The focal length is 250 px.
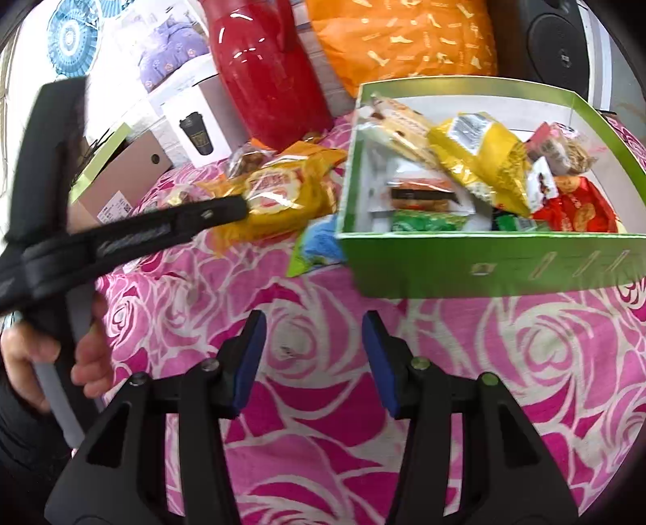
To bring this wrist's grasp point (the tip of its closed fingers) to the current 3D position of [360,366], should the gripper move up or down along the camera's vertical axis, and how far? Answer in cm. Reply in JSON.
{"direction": "down", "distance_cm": 2.8}

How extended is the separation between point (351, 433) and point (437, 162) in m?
0.183

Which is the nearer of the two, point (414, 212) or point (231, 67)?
point (414, 212)

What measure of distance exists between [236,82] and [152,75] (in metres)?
0.270

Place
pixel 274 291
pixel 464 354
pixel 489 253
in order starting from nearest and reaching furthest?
pixel 489 253, pixel 464 354, pixel 274 291

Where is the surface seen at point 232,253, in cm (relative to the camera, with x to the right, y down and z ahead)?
(-7.4, -0.1, 22.4)

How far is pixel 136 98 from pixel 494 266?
678 mm

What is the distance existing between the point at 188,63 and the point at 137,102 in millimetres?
185

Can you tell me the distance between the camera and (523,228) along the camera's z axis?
11.0 cm

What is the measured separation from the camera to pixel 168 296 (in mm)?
220

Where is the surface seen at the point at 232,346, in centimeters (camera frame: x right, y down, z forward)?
(-2.9, 3.4, 8.4)

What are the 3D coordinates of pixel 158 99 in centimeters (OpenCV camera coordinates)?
(-32.5, -32.8, 37.4)

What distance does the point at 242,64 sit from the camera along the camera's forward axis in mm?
245

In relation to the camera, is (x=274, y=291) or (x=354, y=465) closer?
(x=354, y=465)

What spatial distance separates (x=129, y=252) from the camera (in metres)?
0.076

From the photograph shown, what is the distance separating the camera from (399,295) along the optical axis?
0.147 m

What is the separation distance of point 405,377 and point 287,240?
16.1cm

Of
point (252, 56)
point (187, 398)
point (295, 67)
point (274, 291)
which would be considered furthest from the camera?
point (295, 67)

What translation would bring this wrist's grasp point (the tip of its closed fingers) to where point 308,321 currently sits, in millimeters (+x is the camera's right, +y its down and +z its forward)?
(-4, 8, 31)

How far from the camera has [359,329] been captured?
0.146 meters

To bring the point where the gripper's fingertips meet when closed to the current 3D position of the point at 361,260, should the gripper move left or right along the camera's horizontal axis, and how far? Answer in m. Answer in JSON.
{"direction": "right", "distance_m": 0.024}

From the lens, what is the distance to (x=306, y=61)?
0.871 feet

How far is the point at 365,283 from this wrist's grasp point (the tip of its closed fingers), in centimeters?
3.8

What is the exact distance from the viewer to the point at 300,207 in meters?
0.177

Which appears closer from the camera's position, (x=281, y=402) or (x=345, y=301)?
(x=281, y=402)

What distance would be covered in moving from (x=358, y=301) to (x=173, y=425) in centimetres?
16.8

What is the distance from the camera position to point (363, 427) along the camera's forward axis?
0.108 m
